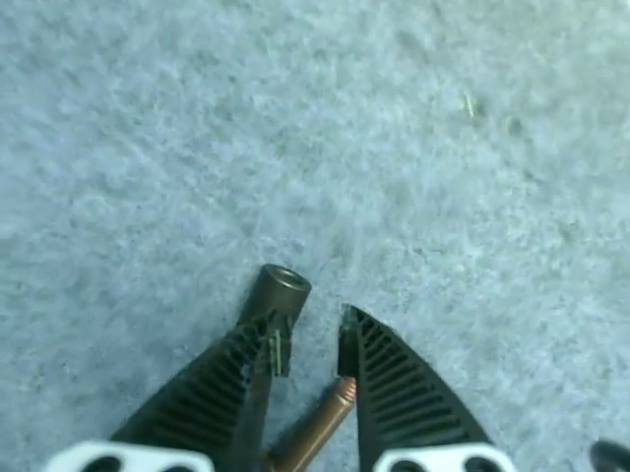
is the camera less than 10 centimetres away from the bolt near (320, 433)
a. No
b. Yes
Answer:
a
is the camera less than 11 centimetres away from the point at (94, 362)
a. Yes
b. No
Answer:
b
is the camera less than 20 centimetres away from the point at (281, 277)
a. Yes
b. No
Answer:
a
